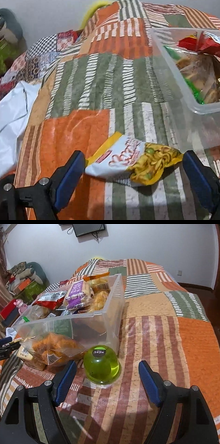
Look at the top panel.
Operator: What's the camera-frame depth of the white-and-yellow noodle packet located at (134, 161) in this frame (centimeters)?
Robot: 11.1
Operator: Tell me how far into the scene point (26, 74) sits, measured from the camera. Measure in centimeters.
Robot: 74.4
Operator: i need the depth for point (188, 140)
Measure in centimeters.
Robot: 11.0
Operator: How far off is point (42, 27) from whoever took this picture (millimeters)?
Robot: 1214
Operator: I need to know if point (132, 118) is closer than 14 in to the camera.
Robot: Yes.
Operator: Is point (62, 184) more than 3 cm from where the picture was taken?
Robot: Yes.
